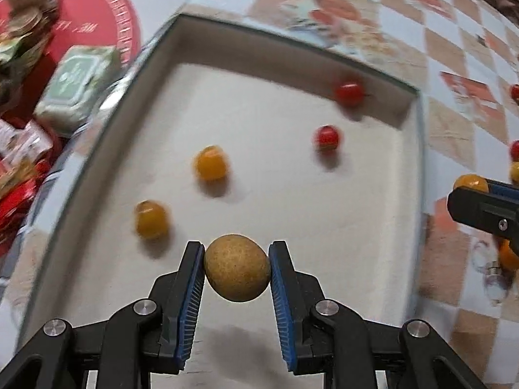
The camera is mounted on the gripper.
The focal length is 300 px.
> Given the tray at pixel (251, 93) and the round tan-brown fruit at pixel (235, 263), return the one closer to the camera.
The round tan-brown fruit
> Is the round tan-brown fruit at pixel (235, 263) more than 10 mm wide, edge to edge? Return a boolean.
True
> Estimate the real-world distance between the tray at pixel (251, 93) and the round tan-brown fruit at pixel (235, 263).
156 mm
